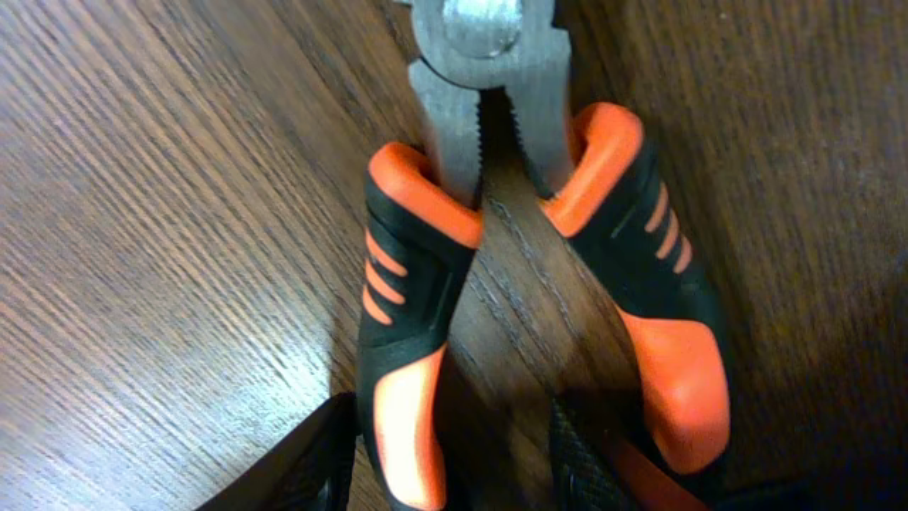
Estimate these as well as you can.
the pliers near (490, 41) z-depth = 0.06 m
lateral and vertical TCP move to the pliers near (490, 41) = Right by 0.01 m; up by 0.07 m
